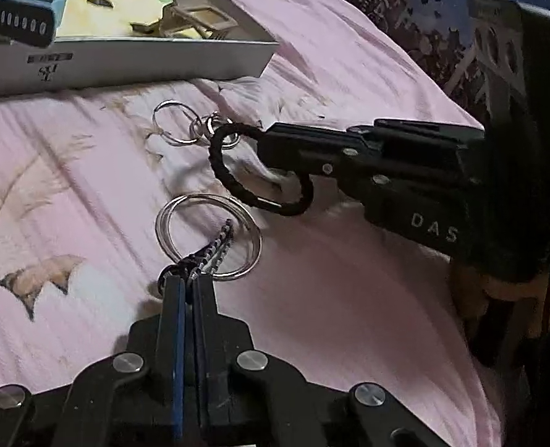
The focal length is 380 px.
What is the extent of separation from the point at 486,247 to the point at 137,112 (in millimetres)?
179

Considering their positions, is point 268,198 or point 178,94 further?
point 178,94

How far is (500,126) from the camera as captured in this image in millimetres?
154

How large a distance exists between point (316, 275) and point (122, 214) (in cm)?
8.8

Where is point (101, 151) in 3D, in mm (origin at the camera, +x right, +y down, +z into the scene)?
(-75, -31, 152)

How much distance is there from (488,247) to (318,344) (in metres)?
0.076

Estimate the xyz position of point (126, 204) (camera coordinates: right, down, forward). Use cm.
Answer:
(-5.8, -0.7, 14.0)

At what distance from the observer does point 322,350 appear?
0.145 m

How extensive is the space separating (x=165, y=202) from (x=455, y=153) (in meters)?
0.148

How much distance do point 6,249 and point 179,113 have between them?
0.137m

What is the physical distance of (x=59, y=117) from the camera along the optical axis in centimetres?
15.1

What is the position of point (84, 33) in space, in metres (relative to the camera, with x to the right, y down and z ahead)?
(-0.121, -0.126, 0.206)

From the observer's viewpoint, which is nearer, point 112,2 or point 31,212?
point 31,212

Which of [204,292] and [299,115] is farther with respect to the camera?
[299,115]

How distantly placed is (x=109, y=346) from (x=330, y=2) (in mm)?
656

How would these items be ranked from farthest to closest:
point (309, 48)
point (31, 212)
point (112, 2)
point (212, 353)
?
point (309, 48) > point (112, 2) > point (31, 212) > point (212, 353)

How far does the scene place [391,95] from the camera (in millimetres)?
422

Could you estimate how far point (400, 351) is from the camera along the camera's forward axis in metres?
0.166

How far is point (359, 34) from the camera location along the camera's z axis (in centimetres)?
53.1

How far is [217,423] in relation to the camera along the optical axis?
0.066m

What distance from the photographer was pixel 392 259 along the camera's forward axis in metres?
0.201

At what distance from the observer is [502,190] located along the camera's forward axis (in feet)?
0.487

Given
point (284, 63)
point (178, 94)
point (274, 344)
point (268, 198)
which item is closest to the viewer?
point (274, 344)
